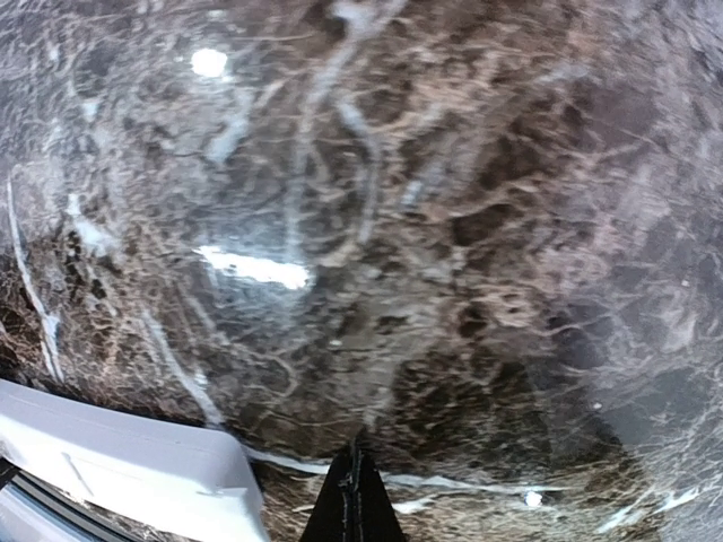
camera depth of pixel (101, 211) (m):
0.078
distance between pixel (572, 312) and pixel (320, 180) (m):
0.056
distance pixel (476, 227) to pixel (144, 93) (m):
0.071
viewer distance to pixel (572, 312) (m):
0.070
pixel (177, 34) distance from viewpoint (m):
0.061
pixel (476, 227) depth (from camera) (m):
0.067
